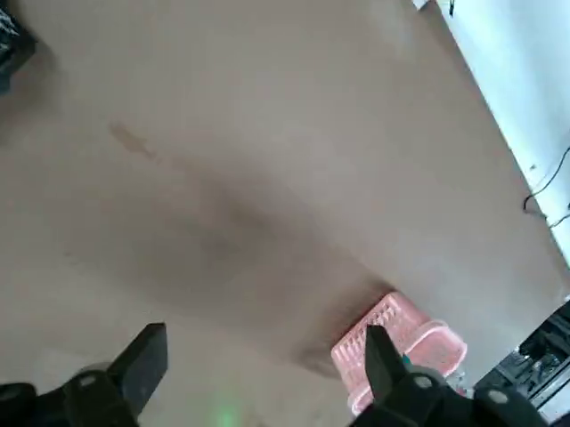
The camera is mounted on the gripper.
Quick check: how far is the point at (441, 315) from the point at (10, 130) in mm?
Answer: Around 1035 millimeters
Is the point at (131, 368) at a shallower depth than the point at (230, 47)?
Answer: Yes
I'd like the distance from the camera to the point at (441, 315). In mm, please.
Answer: Around 978 millimeters
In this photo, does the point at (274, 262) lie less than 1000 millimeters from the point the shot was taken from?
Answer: Yes
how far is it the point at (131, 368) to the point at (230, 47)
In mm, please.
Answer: Around 471 millimeters
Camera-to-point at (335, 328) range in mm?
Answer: Around 840 millimeters
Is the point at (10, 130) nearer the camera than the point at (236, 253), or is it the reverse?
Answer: The point at (10, 130)
